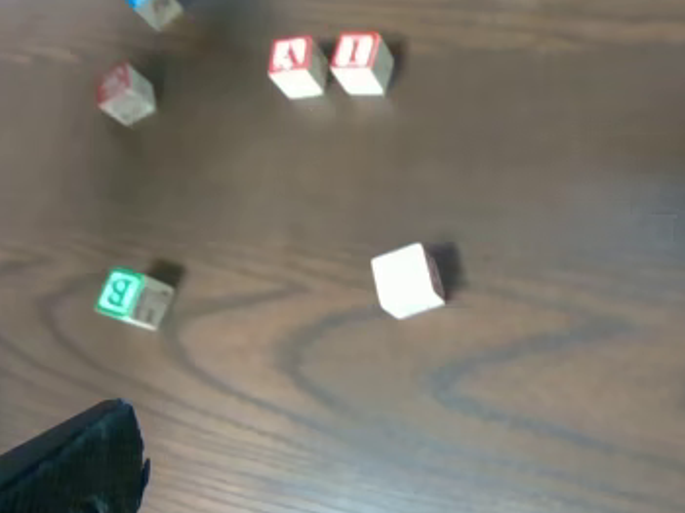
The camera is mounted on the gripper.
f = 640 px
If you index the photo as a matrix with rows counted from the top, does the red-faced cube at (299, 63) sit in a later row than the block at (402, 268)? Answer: no
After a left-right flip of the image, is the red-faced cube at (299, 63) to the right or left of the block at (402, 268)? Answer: right
